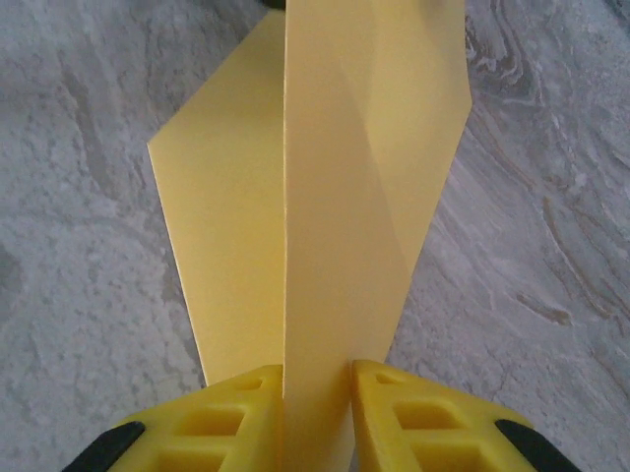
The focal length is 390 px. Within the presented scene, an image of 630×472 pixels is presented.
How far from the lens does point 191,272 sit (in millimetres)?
108

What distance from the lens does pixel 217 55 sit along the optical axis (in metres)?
0.140

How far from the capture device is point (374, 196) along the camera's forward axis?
108mm

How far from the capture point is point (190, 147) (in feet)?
0.400

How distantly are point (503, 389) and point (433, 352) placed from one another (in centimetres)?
2.7

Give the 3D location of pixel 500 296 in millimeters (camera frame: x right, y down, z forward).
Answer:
(66, 22, 137)

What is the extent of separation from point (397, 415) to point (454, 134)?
0.120 meters

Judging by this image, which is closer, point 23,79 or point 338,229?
point 338,229

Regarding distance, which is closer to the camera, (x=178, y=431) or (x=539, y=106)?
(x=178, y=431)

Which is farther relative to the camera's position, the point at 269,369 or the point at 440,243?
the point at 440,243

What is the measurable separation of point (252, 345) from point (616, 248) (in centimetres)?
16.0

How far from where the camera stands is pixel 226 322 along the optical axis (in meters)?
0.105

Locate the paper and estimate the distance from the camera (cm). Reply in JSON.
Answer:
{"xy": [335, 197], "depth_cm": 9.2}

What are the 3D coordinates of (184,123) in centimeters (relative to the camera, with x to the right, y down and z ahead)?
(-4.3, -3.7, 12.5)

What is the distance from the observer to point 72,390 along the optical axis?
9.2 cm

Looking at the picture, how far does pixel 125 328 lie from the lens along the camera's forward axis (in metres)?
0.100

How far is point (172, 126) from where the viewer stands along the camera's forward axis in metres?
0.124
